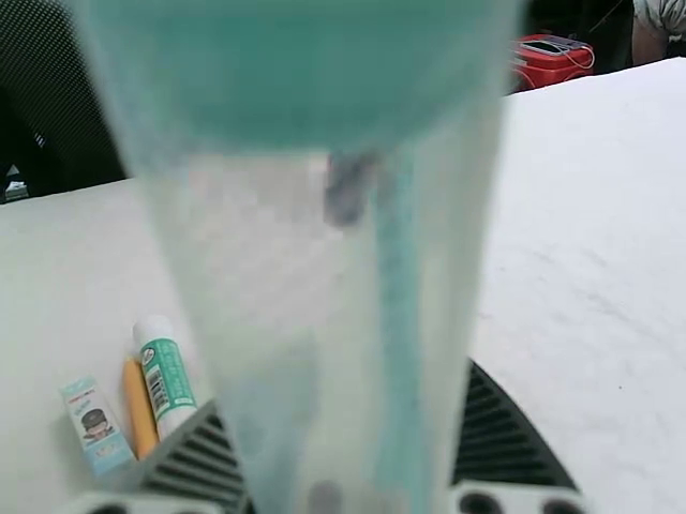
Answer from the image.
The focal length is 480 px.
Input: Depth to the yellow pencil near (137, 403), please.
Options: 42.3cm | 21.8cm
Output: 21.8cm
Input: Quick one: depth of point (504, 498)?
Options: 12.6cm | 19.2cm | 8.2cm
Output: 8.2cm
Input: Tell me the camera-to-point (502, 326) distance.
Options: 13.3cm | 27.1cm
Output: 27.1cm
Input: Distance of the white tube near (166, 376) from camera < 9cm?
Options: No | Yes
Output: No
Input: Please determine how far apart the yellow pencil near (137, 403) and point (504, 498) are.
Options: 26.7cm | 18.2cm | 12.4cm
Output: 18.2cm
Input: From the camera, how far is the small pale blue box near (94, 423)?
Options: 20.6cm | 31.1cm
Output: 20.6cm
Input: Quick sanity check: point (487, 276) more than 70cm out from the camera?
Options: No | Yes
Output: No
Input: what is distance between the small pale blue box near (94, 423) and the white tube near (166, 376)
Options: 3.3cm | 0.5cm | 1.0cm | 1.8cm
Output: 3.3cm
